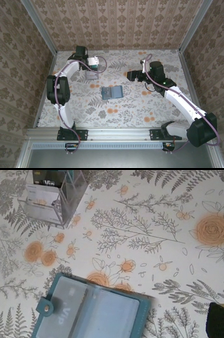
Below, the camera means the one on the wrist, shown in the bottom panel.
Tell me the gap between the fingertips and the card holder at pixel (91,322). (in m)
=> 0.253 meters.
